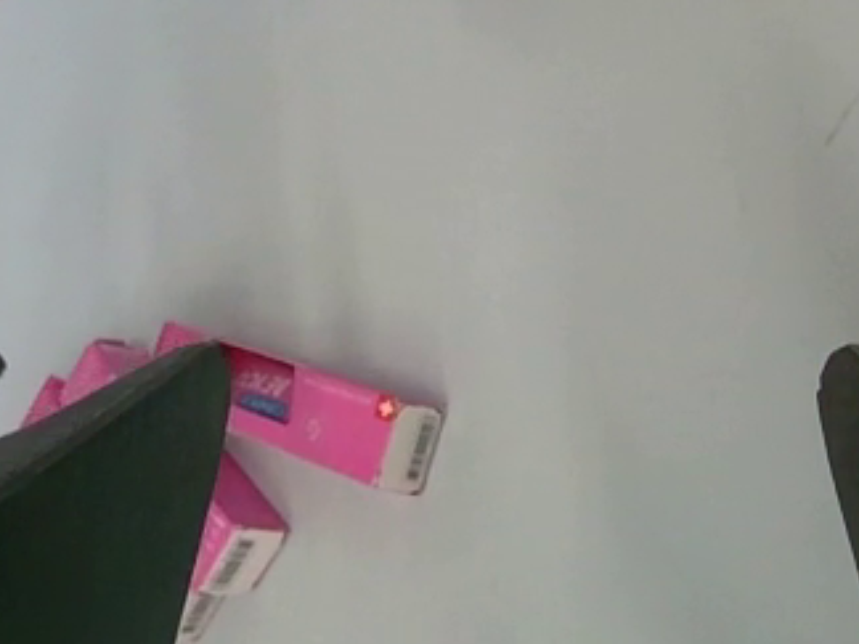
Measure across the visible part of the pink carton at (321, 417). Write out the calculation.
Physical size ≈ 3.6 cm
Endpoints: (308, 459), (335, 376)
Size in the image = √((335 - 308)² + (459 - 376)²) = 87 px
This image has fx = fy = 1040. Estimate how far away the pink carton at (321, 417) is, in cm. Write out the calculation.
Distance = focal length · physical size / size in the image = 1040 · 3.6 / 87 = 43.0 cm
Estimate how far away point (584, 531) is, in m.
0.387
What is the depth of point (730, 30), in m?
0.412
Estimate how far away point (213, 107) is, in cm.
58.6
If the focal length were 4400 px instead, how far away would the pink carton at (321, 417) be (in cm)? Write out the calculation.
Distance = focal length · physical size / size in the image = 4400 · 3.6 / 87 = 182.1 cm
